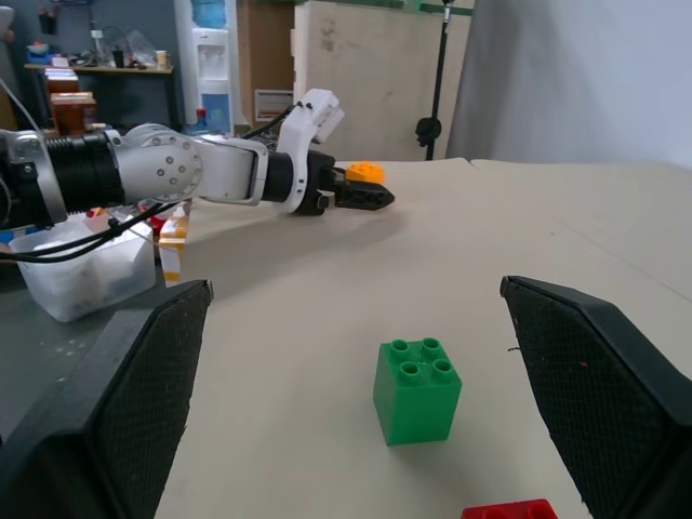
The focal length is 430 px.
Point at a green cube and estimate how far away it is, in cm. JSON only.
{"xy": [415, 389], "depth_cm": 18.9}
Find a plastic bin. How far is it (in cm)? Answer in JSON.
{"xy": [75, 276], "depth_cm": 119.5}
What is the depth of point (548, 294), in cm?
8.5
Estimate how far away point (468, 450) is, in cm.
20.8
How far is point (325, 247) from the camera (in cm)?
38.7
